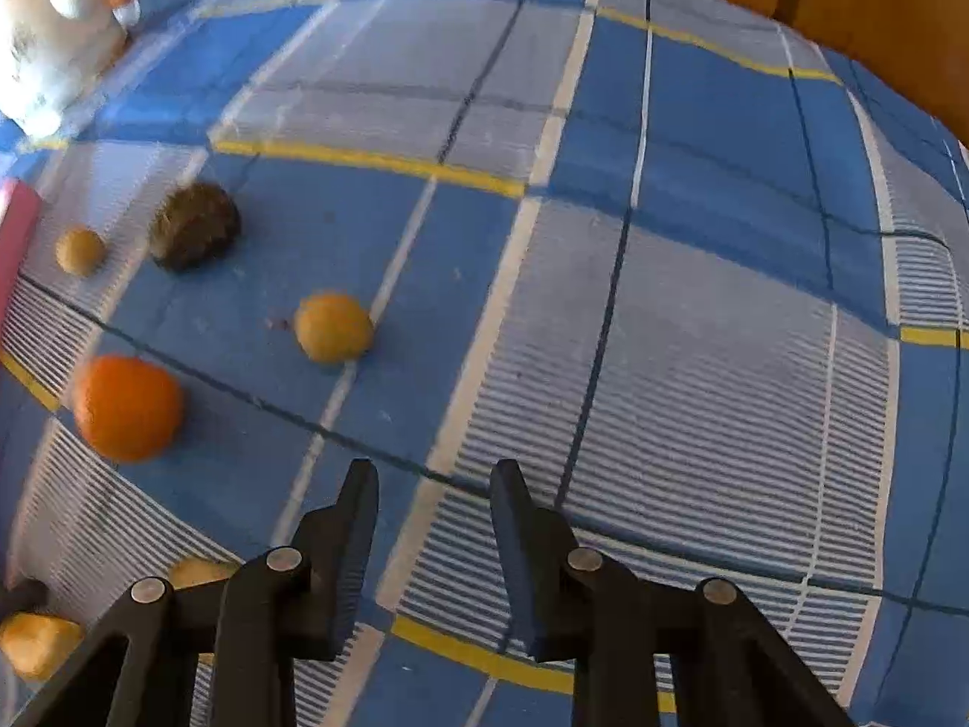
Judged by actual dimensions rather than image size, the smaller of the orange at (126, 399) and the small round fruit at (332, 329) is the small round fruit.
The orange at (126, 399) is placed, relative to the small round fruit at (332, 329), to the left in this shot.
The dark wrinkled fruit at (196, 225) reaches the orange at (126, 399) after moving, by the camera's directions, 0.4 centimeters left, 6.7 centimeters down and 3.9 centimeters back.
